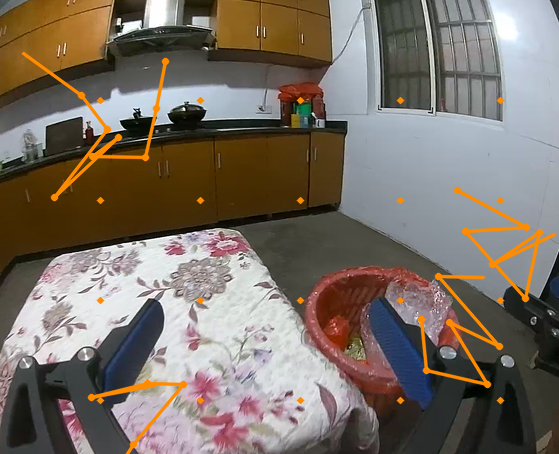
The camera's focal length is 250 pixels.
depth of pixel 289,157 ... 1.97 metres
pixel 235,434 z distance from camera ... 0.19 metres
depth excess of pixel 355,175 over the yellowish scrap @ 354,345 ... 1.59 metres
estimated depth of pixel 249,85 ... 2.13 metres
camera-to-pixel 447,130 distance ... 1.21 metres
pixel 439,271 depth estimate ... 1.37 metres
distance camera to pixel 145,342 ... 0.09 metres
